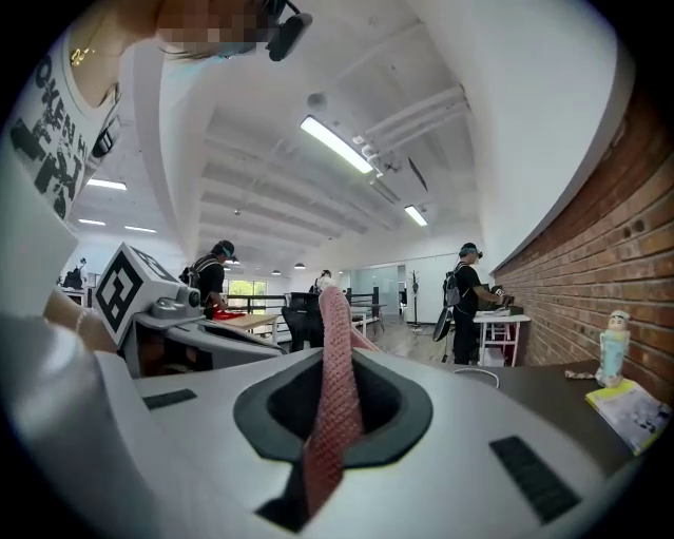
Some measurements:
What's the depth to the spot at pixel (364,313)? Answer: About 9.9 ft.
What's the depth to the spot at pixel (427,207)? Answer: About 11.8 ft.
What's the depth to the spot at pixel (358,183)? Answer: About 10.7 ft.
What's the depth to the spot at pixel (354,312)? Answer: About 9.9 ft.
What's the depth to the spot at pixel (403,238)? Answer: About 17.5 ft.
